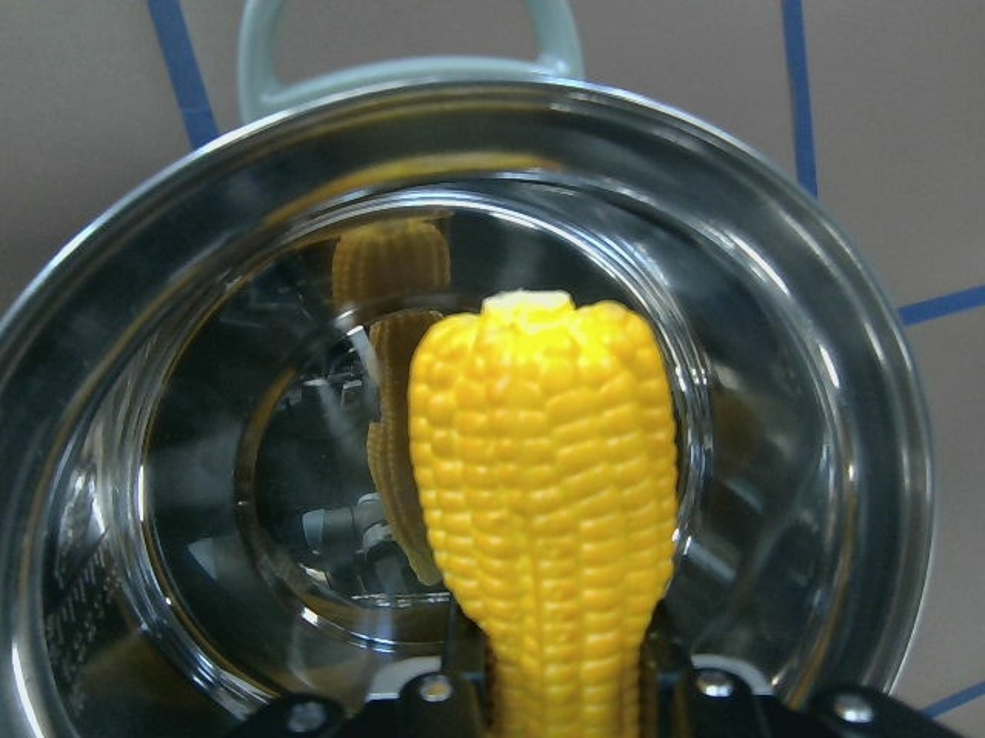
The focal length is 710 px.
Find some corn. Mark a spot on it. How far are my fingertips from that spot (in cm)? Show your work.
Where the fingertips would meet: pixel (551, 626), depth ≈ 16.0 cm
Corn: pixel (545, 452), depth ≈ 12.0 cm
Forward = object depth - fingertip depth = 12.0 - 16.0 = -4.0 cm
Right of the fingertips ≈ -0.4 cm
Down from the fingertips ≈ -4.4 cm
Distance = sqrt(forward^2 + right^2 + down^2) = sqrt((-4.0)^2 + (-0.4)^2 + (-4.4)^2) = 6.0 cm
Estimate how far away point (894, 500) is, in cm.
19.4
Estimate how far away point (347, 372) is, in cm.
23.6
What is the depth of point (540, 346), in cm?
12.0
